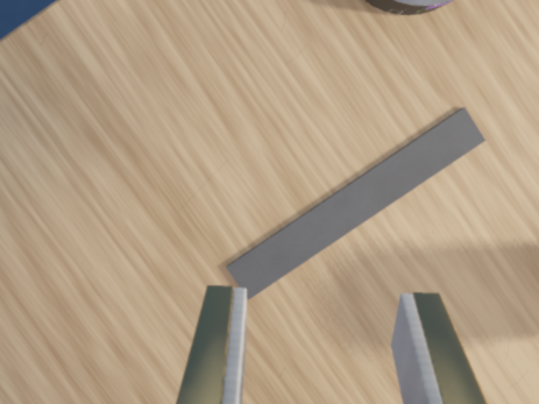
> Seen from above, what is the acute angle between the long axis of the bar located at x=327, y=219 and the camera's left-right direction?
Roughly 34 deg.
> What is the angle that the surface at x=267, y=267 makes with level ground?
Roughly 0 deg.
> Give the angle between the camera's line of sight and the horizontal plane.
Roughly 81 deg.
